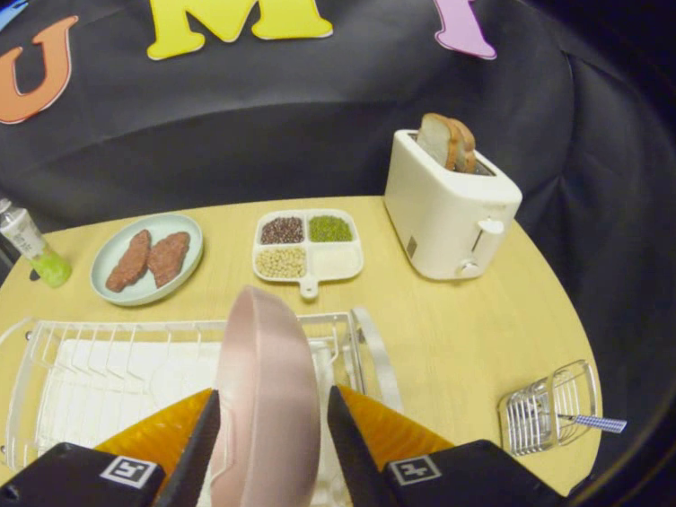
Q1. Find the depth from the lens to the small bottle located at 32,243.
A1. 0.271 m.

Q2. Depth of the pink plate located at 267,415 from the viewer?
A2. 0.090 m.

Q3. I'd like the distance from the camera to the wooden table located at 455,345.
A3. 0.343 m.

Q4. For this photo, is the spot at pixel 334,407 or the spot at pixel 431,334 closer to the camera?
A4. The spot at pixel 334,407.

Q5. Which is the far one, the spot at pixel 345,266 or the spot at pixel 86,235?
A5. The spot at pixel 86,235.

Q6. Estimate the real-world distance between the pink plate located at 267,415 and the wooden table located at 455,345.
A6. 0.319 m.

